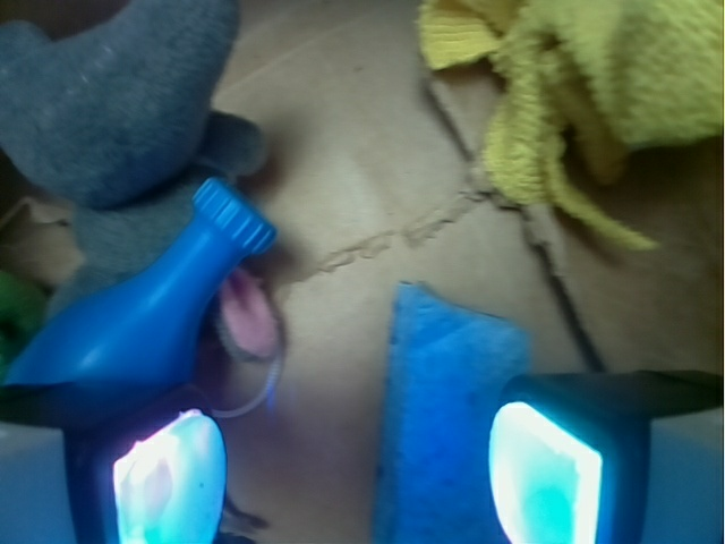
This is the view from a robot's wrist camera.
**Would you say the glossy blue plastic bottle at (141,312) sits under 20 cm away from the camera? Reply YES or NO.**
YES

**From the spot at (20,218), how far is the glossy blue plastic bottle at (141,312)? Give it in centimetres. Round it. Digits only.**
7

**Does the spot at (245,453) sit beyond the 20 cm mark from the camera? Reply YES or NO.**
NO

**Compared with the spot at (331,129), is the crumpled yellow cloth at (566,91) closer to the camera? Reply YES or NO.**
YES

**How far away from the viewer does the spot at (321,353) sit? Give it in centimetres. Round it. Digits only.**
10

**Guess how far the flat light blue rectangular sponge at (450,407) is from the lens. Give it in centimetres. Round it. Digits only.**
8

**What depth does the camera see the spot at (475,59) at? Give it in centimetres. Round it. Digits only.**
9

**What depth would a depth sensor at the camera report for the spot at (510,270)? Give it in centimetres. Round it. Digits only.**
10

